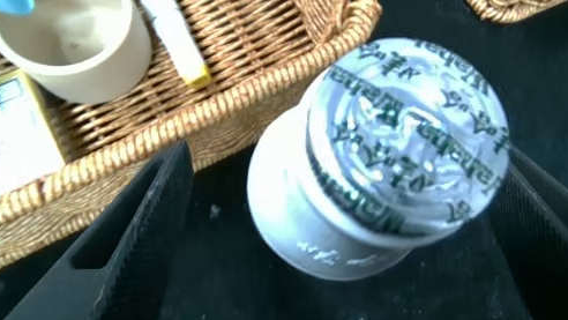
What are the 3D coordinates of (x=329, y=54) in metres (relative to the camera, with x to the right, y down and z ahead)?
(0.017, -0.038, 0.136)

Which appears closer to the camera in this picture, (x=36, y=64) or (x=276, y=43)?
(x=36, y=64)

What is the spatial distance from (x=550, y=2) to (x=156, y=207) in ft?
0.842

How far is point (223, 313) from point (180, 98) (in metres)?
0.108

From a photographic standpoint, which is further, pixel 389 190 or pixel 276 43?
pixel 276 43

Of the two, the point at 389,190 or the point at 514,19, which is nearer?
the point at 389,190

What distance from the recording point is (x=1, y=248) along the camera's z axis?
0.154 metres

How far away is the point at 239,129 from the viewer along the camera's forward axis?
0.567 feet

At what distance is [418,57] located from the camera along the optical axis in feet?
0.229

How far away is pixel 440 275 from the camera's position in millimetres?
188

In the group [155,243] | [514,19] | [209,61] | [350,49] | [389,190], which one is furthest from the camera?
[514,19]

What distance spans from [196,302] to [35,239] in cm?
7.6

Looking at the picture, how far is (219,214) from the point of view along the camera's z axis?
188 millimetres

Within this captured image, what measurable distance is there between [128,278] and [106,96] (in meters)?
0.128

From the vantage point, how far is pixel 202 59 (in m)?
0.185

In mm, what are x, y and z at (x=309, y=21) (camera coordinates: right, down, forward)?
(14, -72, 194)

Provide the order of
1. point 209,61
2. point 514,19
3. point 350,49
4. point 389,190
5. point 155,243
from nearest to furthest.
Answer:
point 389,190 → point 155,243 → point 350,49 → point 209,61 → point 514,19

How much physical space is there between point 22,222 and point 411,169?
0.488 ft

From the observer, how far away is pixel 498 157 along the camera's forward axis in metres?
0.066

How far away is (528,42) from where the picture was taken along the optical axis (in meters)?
0.221

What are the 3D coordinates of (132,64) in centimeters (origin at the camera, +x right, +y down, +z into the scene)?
(-7.0, -4.4, 17.4)

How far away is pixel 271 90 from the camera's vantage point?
0.134 meters

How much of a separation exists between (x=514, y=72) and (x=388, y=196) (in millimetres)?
202
